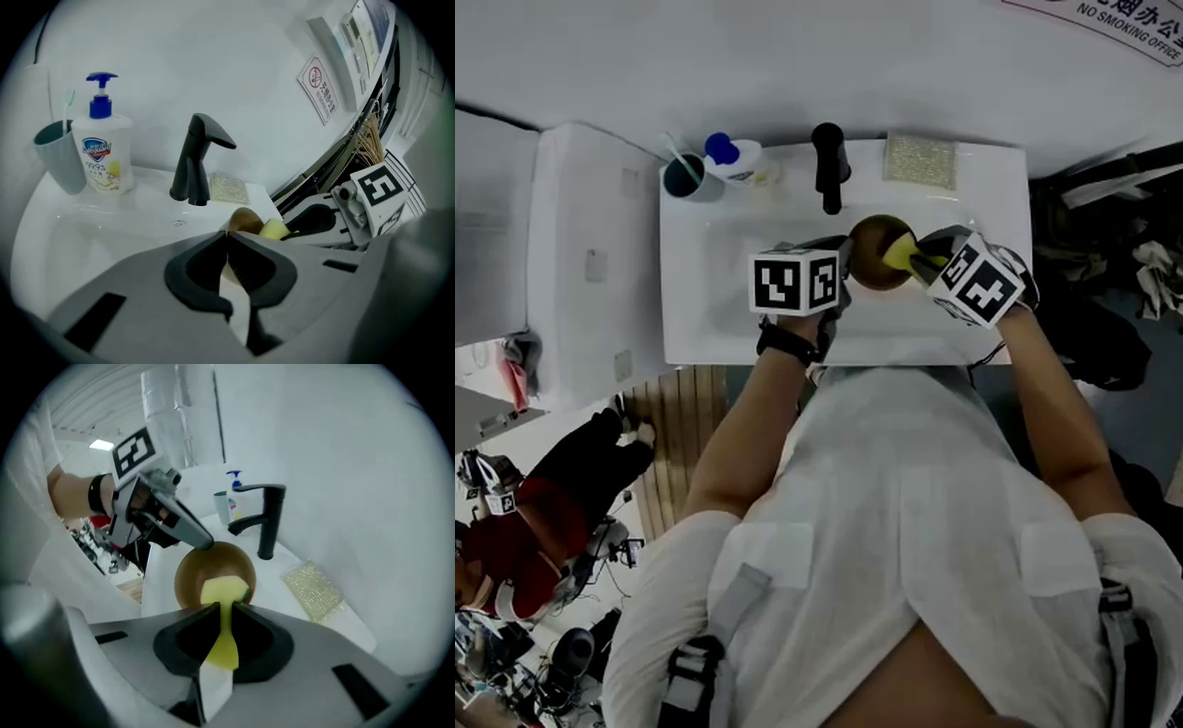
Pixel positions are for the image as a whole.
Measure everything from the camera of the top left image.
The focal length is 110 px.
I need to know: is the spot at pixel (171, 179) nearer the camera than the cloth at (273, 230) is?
No
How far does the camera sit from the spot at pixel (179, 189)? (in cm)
21.0 cm
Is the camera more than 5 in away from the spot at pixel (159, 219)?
Yes
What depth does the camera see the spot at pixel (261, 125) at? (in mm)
276 mm
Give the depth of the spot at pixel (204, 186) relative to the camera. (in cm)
12.8 cm
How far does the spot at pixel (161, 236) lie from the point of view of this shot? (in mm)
170 mm
